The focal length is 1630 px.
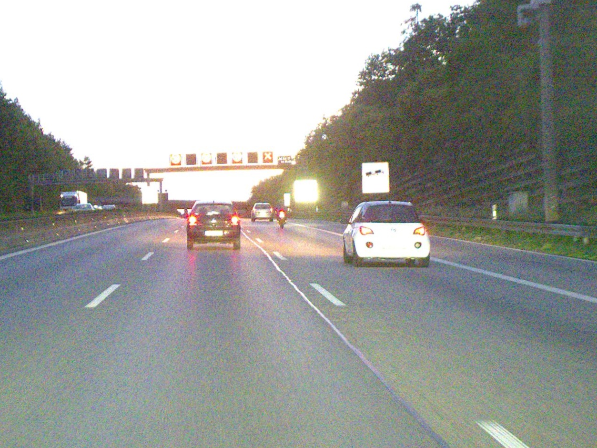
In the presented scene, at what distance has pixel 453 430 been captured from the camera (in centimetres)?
1072

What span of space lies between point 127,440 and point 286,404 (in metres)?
2.13

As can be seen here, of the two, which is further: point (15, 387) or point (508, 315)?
point (508, 315)

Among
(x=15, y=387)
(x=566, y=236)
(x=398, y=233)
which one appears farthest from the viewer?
(x=566, y=236)

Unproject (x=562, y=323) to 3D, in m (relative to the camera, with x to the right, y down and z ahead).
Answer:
(3.13, 1.18, 19.53)

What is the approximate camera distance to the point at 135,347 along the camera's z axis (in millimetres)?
16455

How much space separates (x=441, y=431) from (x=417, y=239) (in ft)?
79.1

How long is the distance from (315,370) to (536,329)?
17.3 ft

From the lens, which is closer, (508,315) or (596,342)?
(596,342)

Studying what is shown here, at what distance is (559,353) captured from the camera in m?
16.0

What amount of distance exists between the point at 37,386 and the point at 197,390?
4.31 feet

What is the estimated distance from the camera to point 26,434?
10.4 m

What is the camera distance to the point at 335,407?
474 inches

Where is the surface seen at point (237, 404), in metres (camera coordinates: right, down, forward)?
(-0.45, 1.31, 11.96)

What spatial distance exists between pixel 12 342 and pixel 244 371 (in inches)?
146

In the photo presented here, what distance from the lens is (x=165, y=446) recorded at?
9947 millimetres

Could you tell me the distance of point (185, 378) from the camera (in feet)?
45.0

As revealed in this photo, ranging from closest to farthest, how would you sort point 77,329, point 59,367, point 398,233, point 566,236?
point 59,367 → point 77,329 → point 398,233 → point 566,236

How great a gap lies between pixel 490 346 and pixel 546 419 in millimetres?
5309

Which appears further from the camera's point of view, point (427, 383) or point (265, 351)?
point (265, 351)

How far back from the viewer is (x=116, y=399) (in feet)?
40.2

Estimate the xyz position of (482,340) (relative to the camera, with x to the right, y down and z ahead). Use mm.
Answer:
(1944, 1228, 17393)

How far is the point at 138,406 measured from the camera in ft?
38.8
